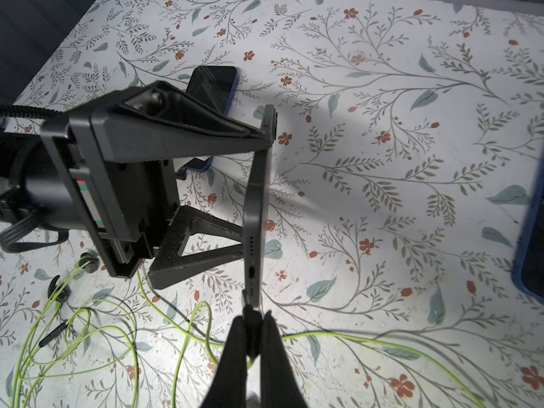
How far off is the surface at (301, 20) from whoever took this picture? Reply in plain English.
Roughly 0.323 meters.
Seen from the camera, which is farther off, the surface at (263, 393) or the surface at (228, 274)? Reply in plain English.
The surface at (228, 274) lies farther out.
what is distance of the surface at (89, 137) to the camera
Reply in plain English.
That's 0.085 meters.
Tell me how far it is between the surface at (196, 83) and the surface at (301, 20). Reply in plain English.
roughly 0.170 meters
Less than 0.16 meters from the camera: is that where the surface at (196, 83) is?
No.
